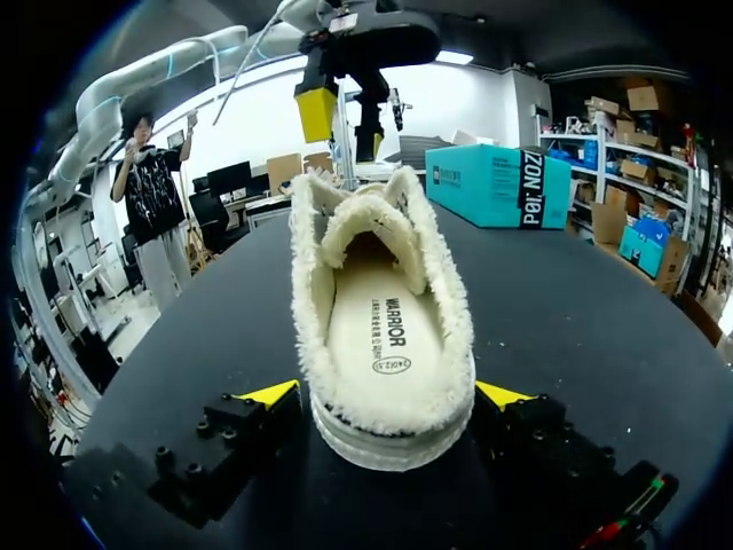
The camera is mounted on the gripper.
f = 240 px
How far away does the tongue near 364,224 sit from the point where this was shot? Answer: Approximately 12.1 cm
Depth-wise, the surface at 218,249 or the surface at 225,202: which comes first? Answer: The surface at 218,249
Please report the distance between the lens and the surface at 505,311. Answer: Approximately 17.8 cm
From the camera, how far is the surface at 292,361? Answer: Approximately 14.8 cm
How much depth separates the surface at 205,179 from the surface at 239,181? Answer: Approximately 51.5 cm
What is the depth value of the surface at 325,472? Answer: Approximately 8.3 cm
